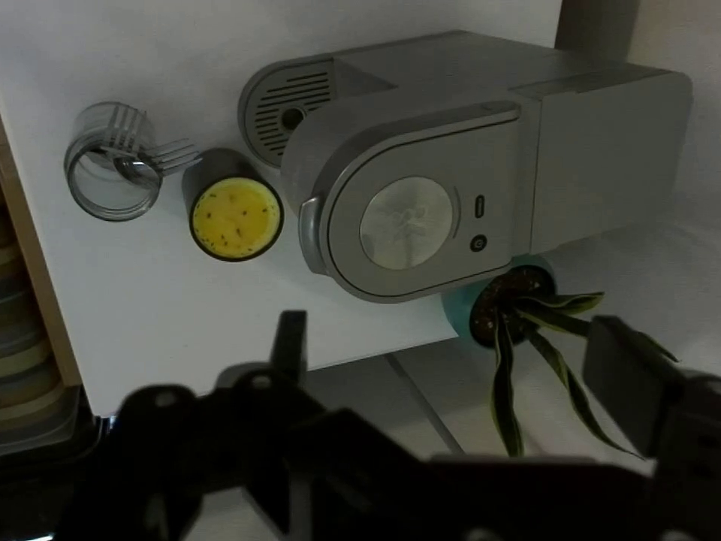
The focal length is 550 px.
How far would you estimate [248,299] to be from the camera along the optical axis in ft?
2.27

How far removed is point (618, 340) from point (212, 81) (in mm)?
507

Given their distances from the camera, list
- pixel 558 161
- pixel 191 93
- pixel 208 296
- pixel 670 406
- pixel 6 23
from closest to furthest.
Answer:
pixel 670 406 < pixel 558 161 < pixel 6 23 < pixel 191 93 < pixel 208 296

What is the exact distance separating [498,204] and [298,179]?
13.3 cm

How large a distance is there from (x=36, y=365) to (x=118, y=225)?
24.2cm

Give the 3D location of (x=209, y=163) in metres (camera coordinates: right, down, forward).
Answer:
(-0.151, -0.107, 0.549)

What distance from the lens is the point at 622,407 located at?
14.4 centimetres

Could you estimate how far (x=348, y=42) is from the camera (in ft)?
1.94

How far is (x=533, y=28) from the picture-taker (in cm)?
67.4

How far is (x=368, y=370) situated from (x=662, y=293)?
1.689 ft

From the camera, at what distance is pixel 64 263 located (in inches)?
23.04

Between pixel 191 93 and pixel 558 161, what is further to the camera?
pixel 191 93

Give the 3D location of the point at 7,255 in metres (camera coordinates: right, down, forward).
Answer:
(-0.398, -0.017, 0.615)

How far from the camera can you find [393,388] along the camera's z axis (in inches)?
39.51

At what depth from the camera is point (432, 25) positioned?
2.035 ft

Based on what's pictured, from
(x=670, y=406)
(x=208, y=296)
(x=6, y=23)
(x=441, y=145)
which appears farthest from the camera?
(x=208, y=296)

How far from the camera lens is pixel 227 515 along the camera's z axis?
1070mm

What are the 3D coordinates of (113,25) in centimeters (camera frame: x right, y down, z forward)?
(-22.6, -22.4, 50.2)

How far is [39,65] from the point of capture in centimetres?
49.4

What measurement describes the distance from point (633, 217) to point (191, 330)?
503 mm

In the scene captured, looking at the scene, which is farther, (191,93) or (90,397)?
(90,397)

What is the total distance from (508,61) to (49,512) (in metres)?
1.02
